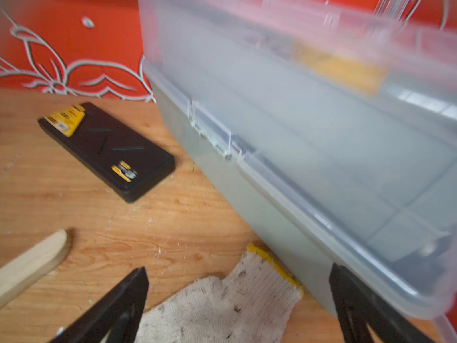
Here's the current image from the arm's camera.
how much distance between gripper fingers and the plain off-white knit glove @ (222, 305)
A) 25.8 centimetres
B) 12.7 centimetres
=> B)
